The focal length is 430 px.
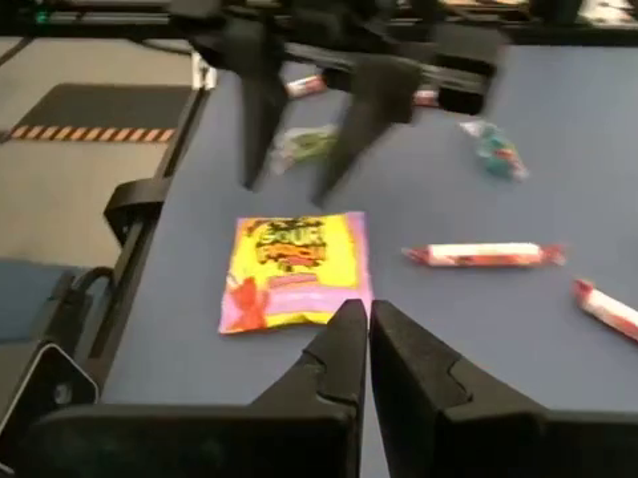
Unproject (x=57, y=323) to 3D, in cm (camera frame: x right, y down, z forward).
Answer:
(-10.9, 3.5, 18.1)

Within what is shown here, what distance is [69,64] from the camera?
220.5cm

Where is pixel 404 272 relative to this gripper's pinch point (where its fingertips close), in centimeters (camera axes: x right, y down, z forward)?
(3.4, 0.0, 13.1)

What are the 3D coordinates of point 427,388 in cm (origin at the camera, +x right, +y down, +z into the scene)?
(1.6, 2.2, 6.3)

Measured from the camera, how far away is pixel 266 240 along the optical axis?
0.238 metres

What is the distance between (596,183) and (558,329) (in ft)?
0.448

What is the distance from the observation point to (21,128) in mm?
1790

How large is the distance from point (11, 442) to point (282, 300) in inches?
4.49

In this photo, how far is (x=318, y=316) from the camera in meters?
0.208

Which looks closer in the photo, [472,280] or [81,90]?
[472,280]

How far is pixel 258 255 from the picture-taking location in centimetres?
23.1

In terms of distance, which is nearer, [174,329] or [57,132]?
[174,329]

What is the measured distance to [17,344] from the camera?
6.04 inches

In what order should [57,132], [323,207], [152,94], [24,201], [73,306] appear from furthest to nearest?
1. [152,94]
2. [57,132]
3. [24,201]
4. [323,207]
5. [73,306]

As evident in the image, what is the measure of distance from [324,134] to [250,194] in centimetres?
7.3

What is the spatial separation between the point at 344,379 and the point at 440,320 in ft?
0.539

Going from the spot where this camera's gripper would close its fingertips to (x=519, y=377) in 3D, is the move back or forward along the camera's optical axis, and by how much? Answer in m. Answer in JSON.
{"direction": "forward", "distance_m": 0.087}

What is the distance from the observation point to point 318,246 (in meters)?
0.235

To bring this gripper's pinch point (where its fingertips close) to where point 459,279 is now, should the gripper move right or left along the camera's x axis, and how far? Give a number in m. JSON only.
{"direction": "right", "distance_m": 0.064}

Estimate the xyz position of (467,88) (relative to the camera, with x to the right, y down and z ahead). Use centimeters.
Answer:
(7.6, -7.7, 21.8)

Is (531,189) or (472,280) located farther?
(531,189)

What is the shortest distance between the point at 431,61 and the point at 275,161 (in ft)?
0.442

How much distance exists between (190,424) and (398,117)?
0.702ft

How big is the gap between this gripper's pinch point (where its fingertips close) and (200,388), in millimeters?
119

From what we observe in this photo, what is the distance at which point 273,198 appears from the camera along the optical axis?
283 mm

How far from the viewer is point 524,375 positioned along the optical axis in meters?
0.197

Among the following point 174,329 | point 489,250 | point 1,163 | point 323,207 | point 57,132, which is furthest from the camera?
point 57,132
